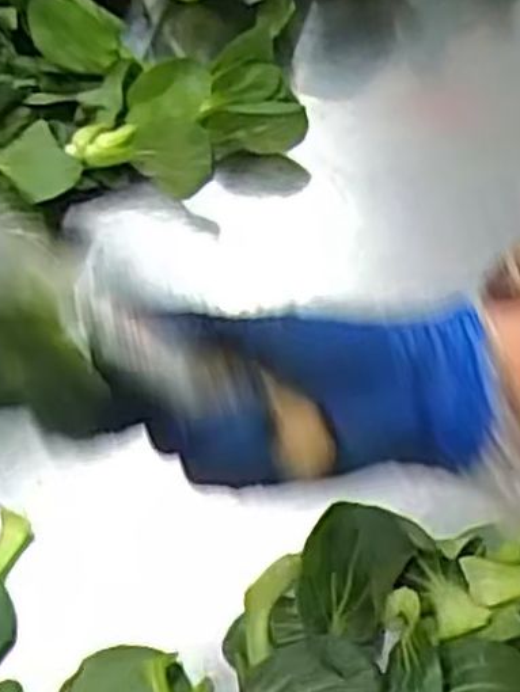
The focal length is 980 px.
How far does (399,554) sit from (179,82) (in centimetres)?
31.2

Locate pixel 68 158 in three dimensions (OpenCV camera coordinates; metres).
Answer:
(-0.113, -0.111, 0.591)

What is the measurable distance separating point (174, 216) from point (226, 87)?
0.086 metres

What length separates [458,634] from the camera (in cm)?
44.3

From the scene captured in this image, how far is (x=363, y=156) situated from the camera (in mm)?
633

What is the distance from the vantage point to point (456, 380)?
13.27 inches

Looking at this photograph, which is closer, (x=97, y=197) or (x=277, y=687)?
(x=277, y=687)

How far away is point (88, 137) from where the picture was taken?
1.962 feet

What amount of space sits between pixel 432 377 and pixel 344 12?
45.5 cm

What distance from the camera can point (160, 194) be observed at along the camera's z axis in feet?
2.045

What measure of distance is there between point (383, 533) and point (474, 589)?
50 mm

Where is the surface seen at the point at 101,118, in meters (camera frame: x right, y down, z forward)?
(-0.097, -0.139, 0.614)

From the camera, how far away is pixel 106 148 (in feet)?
1.972

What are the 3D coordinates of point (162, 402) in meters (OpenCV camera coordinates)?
(-0.032, 0.019, 0.321)

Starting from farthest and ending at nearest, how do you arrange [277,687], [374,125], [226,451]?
[374,125], [277,687], [226,451]

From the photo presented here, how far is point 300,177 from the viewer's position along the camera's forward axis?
0.632 m

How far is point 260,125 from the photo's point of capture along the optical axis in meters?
0.618

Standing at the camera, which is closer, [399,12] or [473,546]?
[473,546]

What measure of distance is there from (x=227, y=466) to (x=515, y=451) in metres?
0.101

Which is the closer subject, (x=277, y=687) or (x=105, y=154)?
(x=277, y=687)

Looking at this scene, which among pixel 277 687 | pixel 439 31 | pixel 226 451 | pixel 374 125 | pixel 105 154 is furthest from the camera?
pixel 439 31

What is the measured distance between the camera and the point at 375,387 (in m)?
0.335
